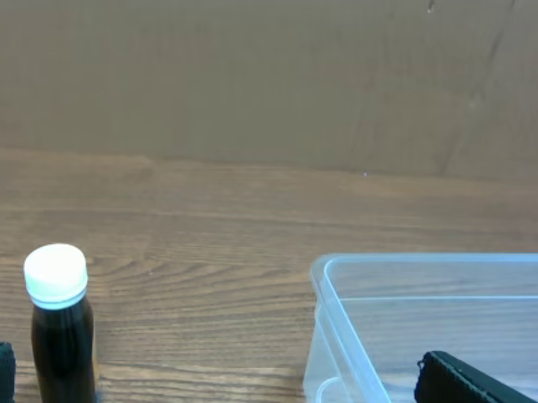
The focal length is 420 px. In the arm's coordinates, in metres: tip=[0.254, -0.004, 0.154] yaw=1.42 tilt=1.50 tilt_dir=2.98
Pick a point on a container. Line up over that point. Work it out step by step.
Container: pixel (523, 312)
Spot straight below the gripper: below the picture
Gap right in the picture ≈ 0.230 m
Gap up in the picture ≈ 0.158 m
Picture right, in the arm's axes = (cos(yaw), sin(yaw)) = (cos(1.42), sin(1.42)) = (0.150, 0.989)
Picture up, in the arm's axes = (-sin(yaw), cos(yaw)) = (-0.989, 0.150)
Move = gap right × picture right + gap up × picture up = 0.230 × (0.150, 0.989) + 0.158 × (-0.989, 0.150) = (-0.122, 0.251) m
New position = tip + move = (0.254, -0.004) + (-0.122, 0.251) = (0.132, 0.247) m
Length of the move = √((-0.122)² + 0.251²) = 0.279 m
Lined up before the move (within 0.02 m)? 0.279 ≥ 0.02, so no
